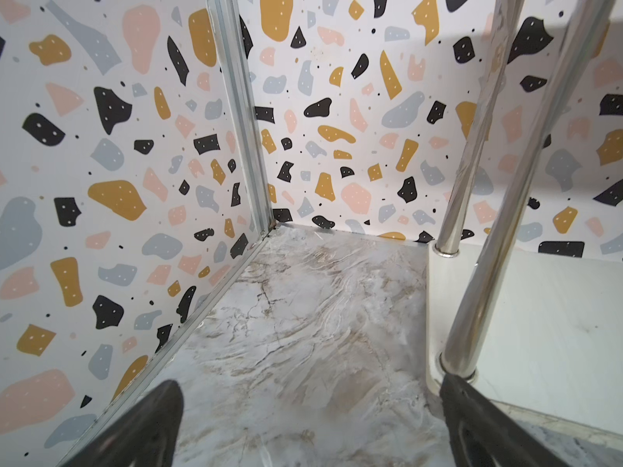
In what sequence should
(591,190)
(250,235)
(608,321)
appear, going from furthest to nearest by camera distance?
(250,235) → (591,190) → (608,321)

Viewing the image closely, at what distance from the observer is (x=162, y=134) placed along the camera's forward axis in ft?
1.175

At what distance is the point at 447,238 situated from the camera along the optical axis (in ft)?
1.038

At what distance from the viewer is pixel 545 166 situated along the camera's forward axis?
0.375 meters

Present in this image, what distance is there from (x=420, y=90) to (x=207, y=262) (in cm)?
41.9

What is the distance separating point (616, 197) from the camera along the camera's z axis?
362mm

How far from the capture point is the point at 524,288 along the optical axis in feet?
0.886

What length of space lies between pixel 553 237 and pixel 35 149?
0.660 meters

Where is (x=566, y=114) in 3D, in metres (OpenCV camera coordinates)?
(0.327, -0.142, 0.342)

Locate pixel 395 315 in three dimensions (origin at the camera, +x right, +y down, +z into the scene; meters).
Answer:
(0.109, 0.101, 0.338)

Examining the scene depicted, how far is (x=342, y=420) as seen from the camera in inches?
9.57

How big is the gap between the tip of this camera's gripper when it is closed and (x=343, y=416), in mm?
193

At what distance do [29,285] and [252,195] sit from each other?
0.347 metres

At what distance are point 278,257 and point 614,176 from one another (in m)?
0.487

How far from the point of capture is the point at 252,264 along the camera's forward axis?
0.448 meters

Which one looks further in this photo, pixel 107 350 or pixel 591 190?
pixel 591 190

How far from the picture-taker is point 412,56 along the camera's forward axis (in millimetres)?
368

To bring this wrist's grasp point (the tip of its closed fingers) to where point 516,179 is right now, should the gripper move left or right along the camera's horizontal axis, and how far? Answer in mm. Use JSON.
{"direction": "right", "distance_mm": 94}

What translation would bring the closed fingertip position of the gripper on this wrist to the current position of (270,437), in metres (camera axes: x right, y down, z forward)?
(-0.038, 0.123, 0.145)

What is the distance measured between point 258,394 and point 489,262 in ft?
0.804

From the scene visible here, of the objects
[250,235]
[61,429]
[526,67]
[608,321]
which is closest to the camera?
[608,321]

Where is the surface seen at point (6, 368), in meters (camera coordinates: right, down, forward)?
(-0.277, 0.114, 0.234)

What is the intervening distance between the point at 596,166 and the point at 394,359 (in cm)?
36.8

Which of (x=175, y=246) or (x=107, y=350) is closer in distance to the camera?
(x=107, y=350)

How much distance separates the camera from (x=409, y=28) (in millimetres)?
354

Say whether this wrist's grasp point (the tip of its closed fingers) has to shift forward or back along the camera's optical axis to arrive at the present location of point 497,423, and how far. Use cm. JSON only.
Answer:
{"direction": "back", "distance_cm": 2.4}

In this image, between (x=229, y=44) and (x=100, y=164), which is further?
(x=229, y=44)
